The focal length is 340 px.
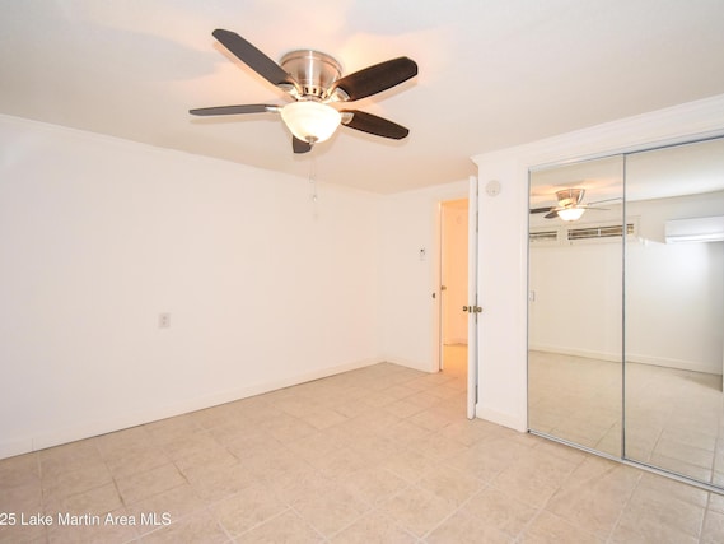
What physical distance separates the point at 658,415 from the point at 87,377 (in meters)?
4.32

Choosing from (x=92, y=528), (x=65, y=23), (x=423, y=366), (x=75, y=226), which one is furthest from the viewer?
(x=423, y=366)

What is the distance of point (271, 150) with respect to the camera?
3.00 m

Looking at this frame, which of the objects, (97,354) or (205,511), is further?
(97,354)

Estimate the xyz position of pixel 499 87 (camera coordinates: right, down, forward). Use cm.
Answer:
(77, -103, 185)

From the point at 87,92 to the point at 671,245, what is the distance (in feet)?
12.9

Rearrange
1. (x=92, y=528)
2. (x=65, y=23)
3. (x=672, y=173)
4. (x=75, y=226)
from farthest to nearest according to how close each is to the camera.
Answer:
(x=75, y=226) → (x=672, y=173) → (x=92, y=528) → (x=65, y=23)

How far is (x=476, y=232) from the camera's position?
2.94 metres

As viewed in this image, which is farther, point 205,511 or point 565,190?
point 565,190

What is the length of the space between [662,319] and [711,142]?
1.21 m

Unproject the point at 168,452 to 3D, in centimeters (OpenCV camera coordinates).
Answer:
(-138, 129, 248)

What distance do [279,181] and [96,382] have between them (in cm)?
240

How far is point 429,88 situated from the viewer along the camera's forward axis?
6.11ft

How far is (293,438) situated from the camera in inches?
105

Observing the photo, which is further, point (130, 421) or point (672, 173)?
point (130, 421)

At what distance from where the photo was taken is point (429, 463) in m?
2.29

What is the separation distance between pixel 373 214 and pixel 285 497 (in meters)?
3.48

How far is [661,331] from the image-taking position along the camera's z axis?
2.39m

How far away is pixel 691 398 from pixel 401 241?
3168 mm

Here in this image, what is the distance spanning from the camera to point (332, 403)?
333 cm

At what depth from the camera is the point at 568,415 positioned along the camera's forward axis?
8.67 ft

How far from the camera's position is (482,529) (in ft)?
5.57

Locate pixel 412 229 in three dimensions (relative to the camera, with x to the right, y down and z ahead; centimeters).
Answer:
(68, -56, 442)
